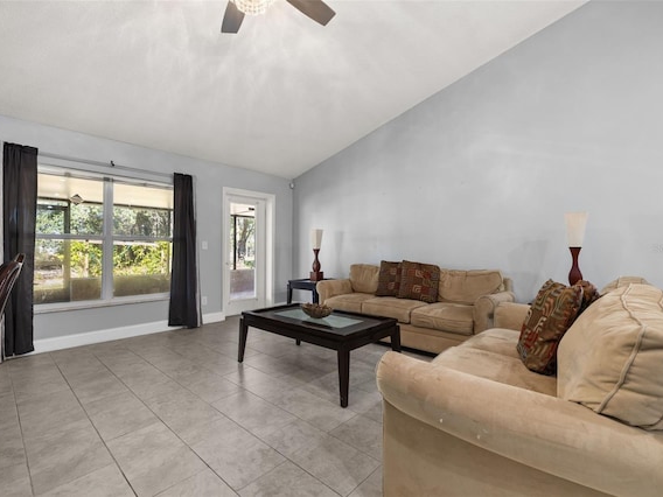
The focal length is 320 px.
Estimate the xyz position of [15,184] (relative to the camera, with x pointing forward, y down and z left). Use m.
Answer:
(3.09, -0.63, 3.12)

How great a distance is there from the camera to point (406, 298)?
3.87 m

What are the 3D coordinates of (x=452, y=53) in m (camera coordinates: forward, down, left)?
(3.46, -2.07, -1.27)

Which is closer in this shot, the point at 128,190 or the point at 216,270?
the point at 128,190

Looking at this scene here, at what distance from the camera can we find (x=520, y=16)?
3.17m

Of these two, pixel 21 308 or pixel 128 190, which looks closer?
pixel 21 308

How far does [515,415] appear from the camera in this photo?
928 mm

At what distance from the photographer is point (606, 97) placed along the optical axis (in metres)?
3.09

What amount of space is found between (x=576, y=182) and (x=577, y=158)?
24cm

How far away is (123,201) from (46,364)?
77.6 inches

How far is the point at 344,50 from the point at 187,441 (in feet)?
11.3

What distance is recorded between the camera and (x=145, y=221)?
4.17 m

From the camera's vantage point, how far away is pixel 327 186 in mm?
5344

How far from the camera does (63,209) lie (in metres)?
3.53

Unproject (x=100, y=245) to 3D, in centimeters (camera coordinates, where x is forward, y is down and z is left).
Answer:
(379, -4, 277)

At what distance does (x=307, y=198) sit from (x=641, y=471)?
5196 millimetres

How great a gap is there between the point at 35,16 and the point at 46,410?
2759 millimetres

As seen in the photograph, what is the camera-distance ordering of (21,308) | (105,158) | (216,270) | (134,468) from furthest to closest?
(216,270)
(105,158)
(21,308)
(134,468)

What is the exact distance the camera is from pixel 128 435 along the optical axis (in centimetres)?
185

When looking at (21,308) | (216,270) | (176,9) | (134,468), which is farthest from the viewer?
(216,270)

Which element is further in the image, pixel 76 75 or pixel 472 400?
pixel 76 75

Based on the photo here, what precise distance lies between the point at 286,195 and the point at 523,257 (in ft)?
12.5

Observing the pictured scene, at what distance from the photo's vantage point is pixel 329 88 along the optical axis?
3.67m
